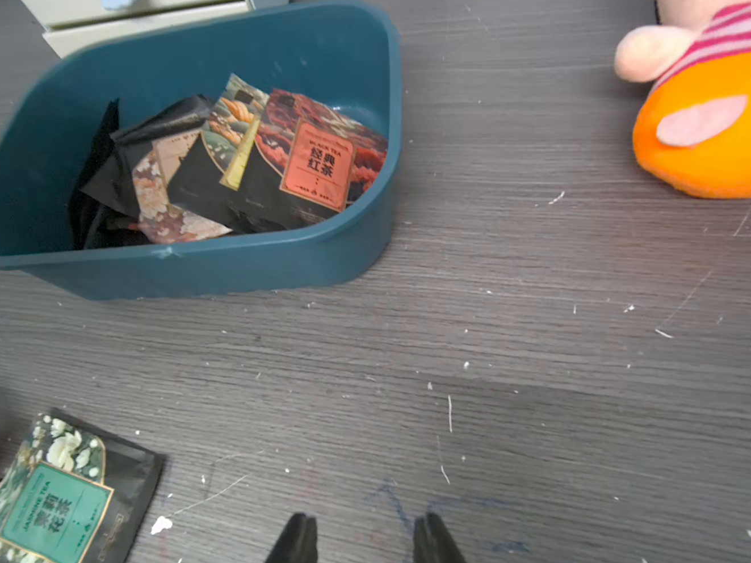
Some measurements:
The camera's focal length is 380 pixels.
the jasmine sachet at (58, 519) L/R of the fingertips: Left.
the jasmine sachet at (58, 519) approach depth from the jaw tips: 7 cm.
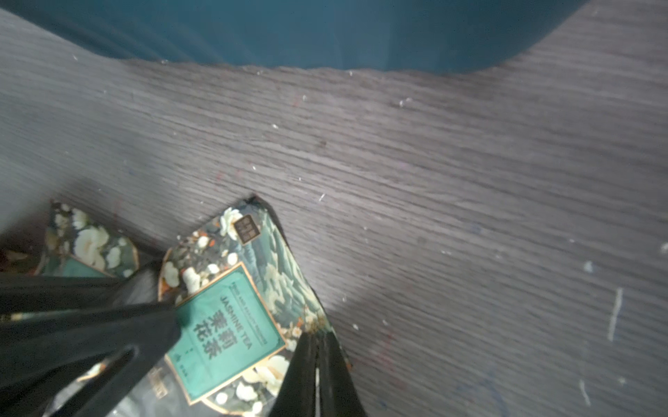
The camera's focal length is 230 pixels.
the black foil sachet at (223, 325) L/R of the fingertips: Left.
